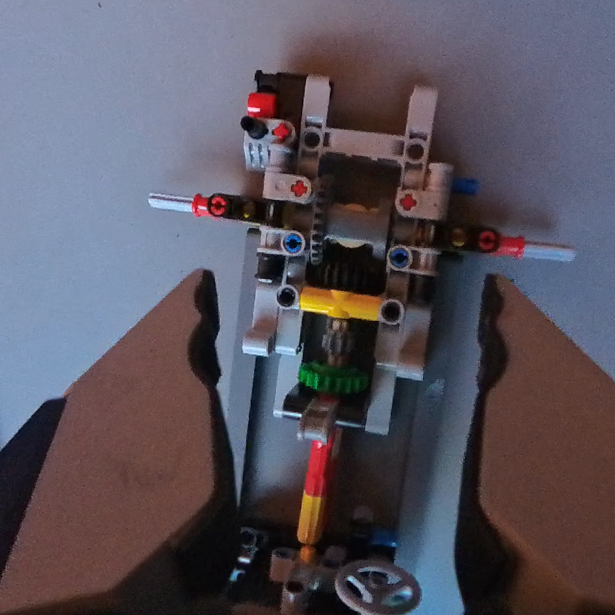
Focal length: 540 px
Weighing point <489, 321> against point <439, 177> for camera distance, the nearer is point <489, 321>.
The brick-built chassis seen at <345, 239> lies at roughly six inches from the camera.
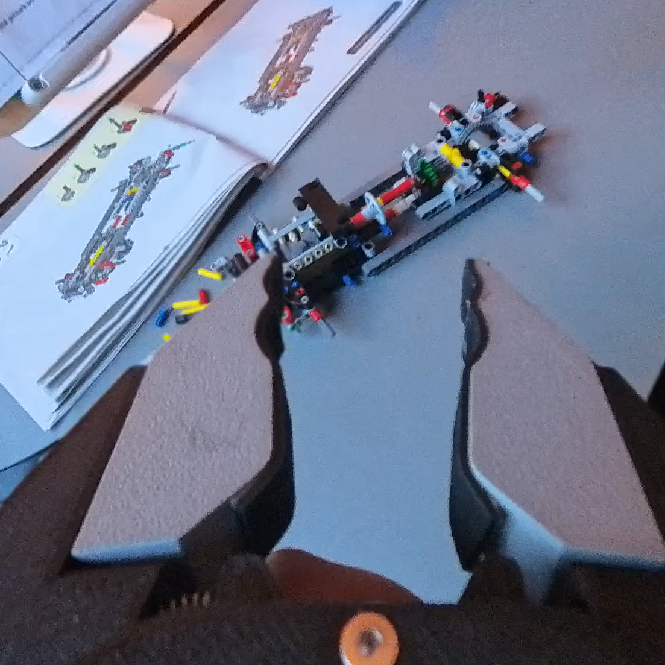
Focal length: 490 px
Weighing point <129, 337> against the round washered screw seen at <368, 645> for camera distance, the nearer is the round washered screw seen at <368, 645>.
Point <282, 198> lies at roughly sixteen inches from the camera.
